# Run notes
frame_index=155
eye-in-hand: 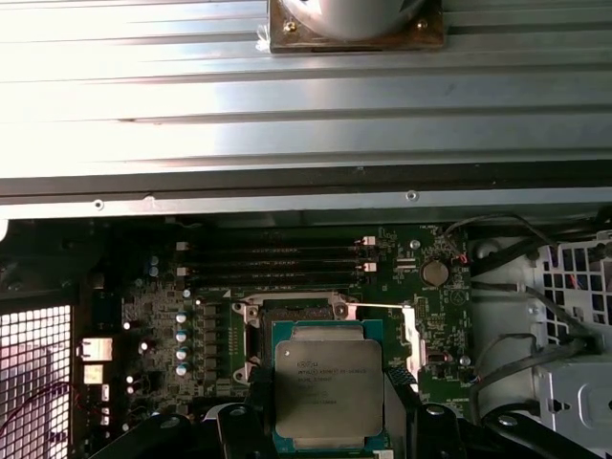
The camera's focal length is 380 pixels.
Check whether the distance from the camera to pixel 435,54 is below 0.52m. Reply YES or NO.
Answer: YES
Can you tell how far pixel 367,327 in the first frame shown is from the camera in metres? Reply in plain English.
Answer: Roughly 0.161m from the viewpoint.
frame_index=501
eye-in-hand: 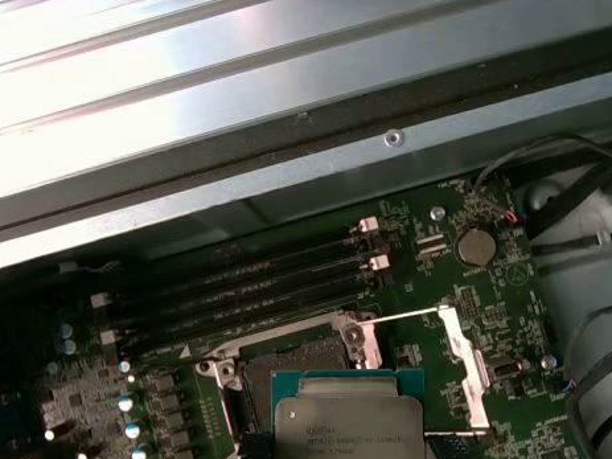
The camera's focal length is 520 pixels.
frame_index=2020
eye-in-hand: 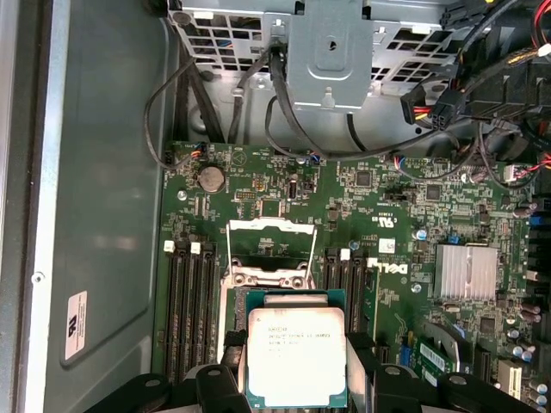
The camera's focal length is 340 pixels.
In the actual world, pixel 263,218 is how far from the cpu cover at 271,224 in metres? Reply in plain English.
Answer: Estimated: 0.008m.
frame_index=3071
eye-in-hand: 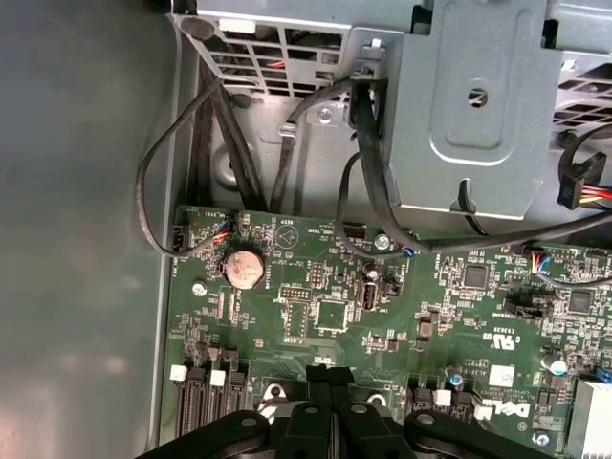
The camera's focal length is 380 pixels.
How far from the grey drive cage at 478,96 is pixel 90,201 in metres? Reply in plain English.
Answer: Close to 0.131m.
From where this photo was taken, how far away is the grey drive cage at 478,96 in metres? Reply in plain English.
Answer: I'd say 0.114m.
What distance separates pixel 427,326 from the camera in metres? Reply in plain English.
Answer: Maybe 0.202m.
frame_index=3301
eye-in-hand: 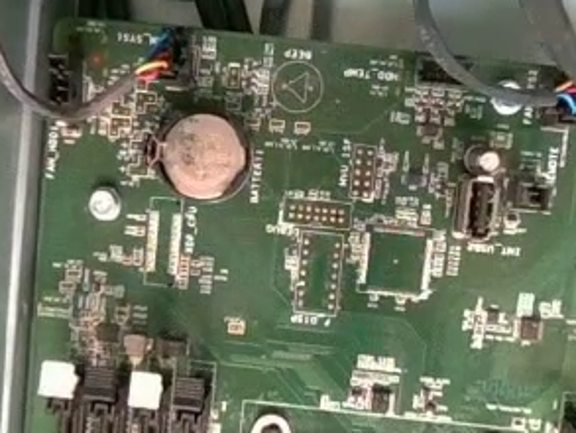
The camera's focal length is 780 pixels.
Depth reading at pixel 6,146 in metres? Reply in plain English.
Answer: That's 0.180m.
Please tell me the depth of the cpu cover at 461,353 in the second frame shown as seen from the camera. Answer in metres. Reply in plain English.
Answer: About 0.280m.
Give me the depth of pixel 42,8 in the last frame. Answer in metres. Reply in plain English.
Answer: Estimated at 0.186m.
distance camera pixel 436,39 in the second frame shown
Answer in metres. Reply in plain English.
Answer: 0.301m, roughly.
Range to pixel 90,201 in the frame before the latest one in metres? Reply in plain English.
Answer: Looks like 0.129m.
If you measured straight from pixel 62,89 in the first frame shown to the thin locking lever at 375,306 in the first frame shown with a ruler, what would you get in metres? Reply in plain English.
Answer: I get 0.337m.
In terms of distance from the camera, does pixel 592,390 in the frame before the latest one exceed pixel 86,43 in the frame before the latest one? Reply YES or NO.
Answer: YES
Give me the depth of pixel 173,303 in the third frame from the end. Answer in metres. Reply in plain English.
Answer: Pixel 173,303 in the third frame from the end sits about 0.272m away.
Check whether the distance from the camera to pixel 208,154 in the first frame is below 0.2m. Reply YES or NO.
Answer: NO
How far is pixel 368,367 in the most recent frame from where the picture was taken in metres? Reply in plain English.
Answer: Somewhere near 0.191m.
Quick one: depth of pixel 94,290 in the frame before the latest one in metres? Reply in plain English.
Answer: 0.136m or so.
